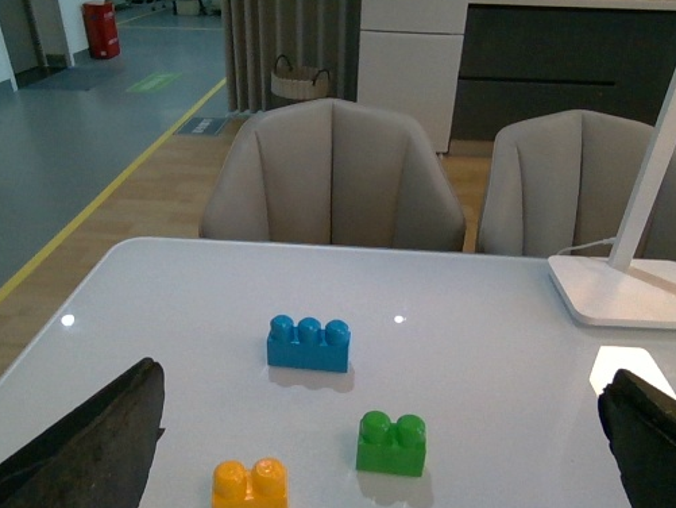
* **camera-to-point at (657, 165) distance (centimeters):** 73
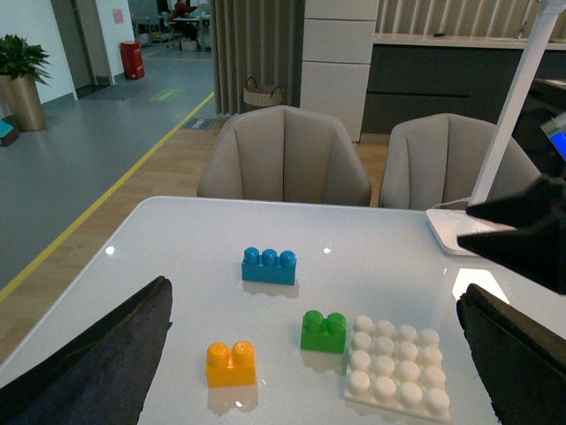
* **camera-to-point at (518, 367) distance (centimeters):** 8
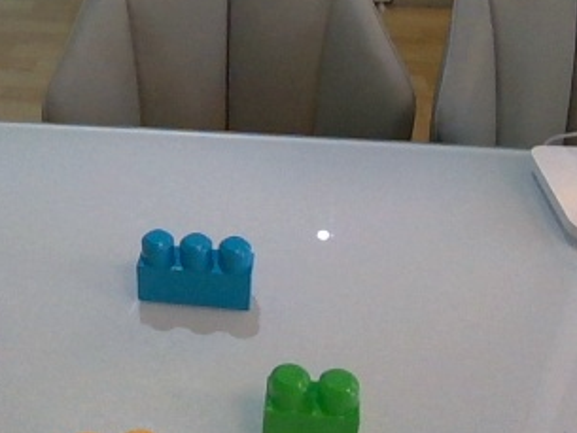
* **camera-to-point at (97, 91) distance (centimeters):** 92
